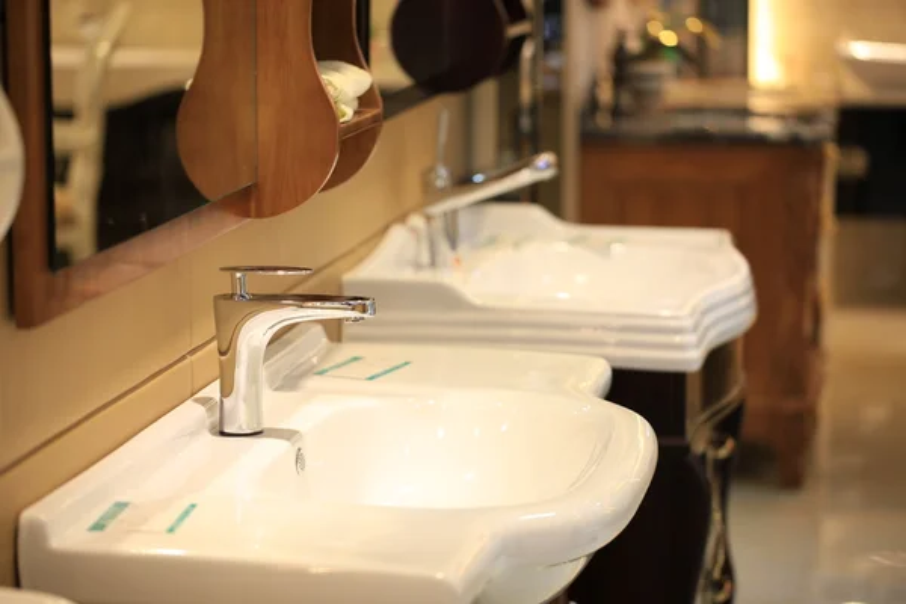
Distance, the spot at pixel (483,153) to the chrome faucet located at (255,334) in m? approx. 1.55m
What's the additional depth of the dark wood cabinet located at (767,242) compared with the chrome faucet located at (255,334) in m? approx. 2.15m
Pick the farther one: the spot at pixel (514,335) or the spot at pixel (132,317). the spot at pixel (514,335)
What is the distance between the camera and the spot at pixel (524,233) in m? approx. 3.47m
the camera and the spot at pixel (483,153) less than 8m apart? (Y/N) Y
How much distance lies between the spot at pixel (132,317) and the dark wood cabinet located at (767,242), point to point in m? approx. 2.38m
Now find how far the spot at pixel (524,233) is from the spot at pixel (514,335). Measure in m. approx. 0.63m
